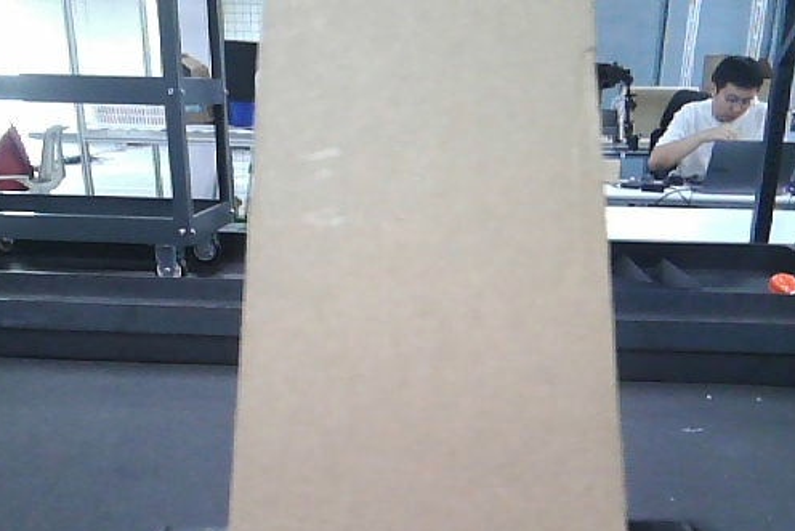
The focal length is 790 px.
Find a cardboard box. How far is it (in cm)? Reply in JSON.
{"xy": [425, 321], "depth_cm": 9.4}
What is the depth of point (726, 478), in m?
0.75
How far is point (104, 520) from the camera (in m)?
0.67
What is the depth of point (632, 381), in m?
0.97
